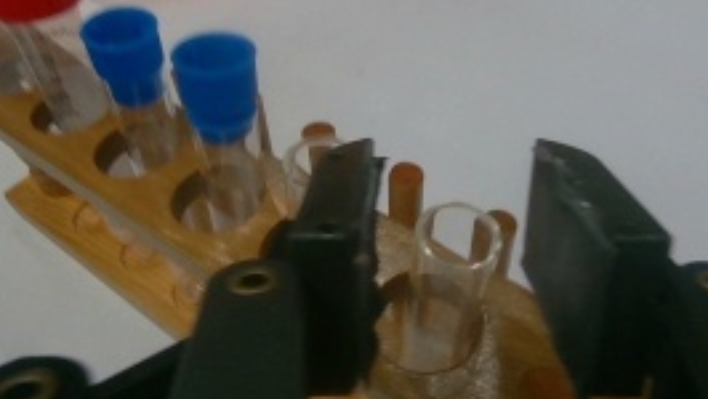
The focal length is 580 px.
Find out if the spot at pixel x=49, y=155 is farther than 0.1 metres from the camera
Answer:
yes
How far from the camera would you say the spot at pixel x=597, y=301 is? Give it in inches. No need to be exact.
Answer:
3 inches
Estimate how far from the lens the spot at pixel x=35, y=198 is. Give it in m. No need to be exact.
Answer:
0.24 metres
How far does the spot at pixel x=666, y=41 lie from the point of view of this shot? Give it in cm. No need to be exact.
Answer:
31 centimetres
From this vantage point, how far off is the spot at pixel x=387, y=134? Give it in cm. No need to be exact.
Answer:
28 centimetres
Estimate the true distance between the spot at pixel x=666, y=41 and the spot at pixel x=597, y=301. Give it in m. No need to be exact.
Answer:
0.29 metres
